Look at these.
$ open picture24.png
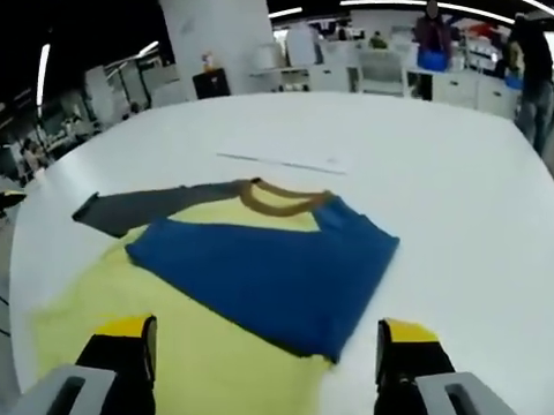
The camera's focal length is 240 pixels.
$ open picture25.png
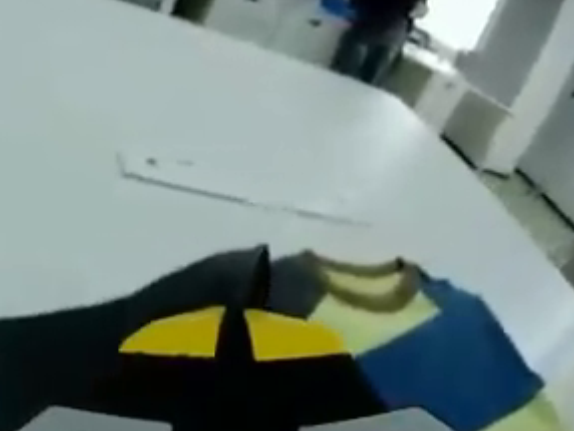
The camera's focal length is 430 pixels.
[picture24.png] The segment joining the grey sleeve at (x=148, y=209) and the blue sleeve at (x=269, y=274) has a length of 11 inches.
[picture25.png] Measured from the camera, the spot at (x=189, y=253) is 13 inches away.
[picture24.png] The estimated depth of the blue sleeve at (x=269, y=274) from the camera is 9 inches.
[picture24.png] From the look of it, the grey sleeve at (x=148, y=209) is 15 inches from the camera.
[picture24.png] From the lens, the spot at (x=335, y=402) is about 5 inches away.
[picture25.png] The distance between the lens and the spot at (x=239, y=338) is 4 inches.
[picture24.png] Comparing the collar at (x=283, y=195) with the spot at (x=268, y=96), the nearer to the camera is the collar at (x=283, y=195).
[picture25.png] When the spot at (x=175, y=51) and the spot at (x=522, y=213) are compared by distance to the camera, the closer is the spot at (x=175, y=51).
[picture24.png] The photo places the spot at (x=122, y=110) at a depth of 177 inches.
